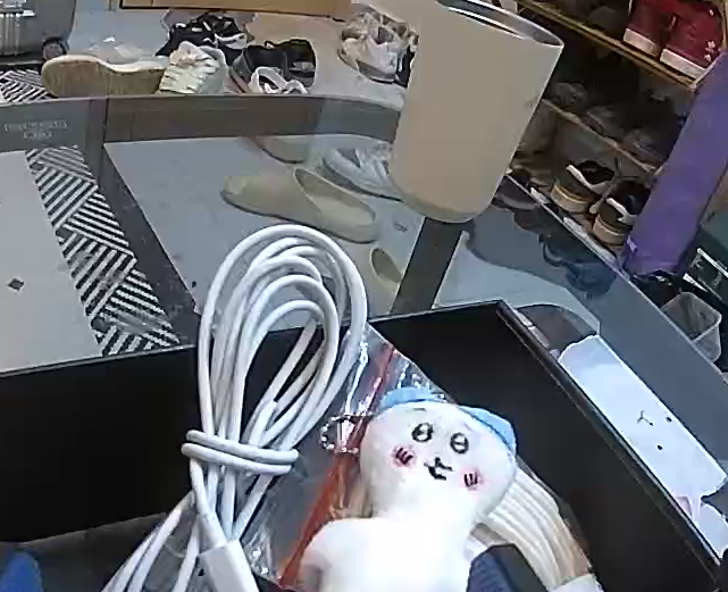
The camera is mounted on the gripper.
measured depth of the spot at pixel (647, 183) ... 149.0 centimeters
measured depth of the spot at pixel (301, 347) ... 18.0 centimeters
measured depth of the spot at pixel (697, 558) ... 16.7 centimeters
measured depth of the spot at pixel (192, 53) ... 147.1 centimeters
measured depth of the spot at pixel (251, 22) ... 225.4 centimeters
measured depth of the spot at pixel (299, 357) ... 18.0 centimeters
